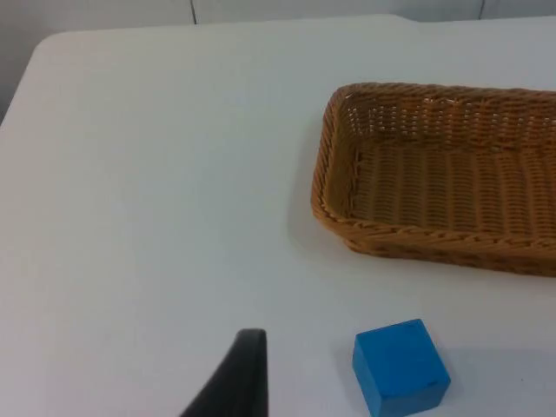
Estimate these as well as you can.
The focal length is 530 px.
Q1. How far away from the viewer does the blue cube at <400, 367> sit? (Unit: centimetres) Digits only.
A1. 36.3

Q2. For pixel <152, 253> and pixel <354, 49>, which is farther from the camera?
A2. pixel <354, 49>

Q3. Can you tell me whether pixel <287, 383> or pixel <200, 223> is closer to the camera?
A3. pixel <287, 383>

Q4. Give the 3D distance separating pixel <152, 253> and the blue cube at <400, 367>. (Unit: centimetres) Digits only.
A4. 24.8

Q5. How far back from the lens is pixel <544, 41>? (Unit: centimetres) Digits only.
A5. 68.8

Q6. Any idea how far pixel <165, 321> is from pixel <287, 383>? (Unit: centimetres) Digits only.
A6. 11.6

